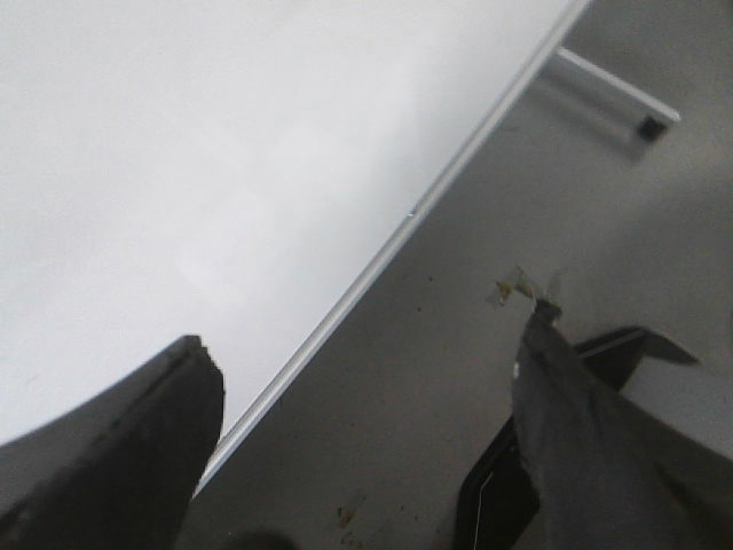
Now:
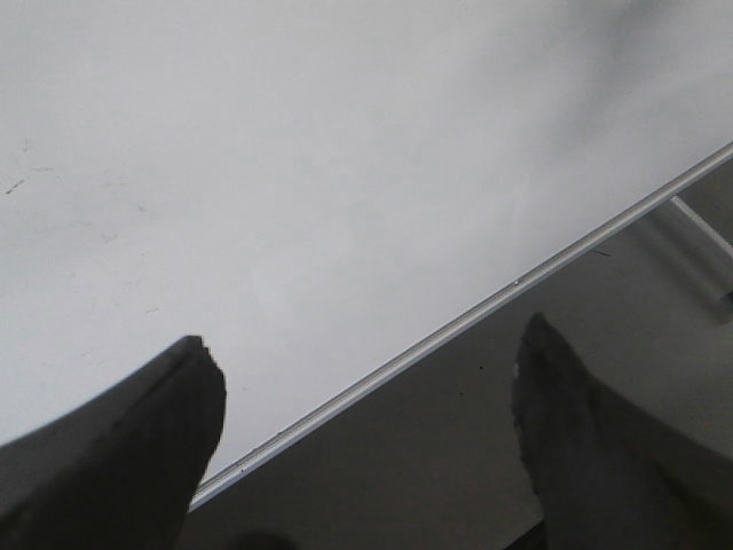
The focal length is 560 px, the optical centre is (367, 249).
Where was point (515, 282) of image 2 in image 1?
[409, 211]
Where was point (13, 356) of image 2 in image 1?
out of view
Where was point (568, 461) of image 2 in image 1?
on the gripper
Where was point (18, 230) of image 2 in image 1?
out of view
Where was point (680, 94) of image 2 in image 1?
out of view
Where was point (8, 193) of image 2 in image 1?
out of view
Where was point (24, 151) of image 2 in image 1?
out of view
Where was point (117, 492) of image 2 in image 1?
on the gripper
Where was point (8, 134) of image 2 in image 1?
out of view
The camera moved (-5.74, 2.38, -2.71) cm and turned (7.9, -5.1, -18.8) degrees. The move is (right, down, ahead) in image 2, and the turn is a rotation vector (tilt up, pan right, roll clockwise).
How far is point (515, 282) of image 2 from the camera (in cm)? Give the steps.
Same point in image 1: (409, 211)
Lens distortion: small
Corrected for the turn = (409, 211) rotated by (-7.9, 5.1, 18.8) degrees = (456, 311)
Disparity in x = 456 - 515 = -59 px
Pixels from centre = 456 - 367 = 89 px
Depth = (focal length * move right - pixels from centre * move ahead) / disparity = (560 * (-5.74) - 89 * (-2.71)) / (-59) = (-3214.4 - (-241.19)) / (-59) = -2973.21 / (-59) = 50.4 cm
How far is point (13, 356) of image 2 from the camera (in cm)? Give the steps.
Same point in image 1: out of view, so can't triangulate
Depth ~ 34.1 cm
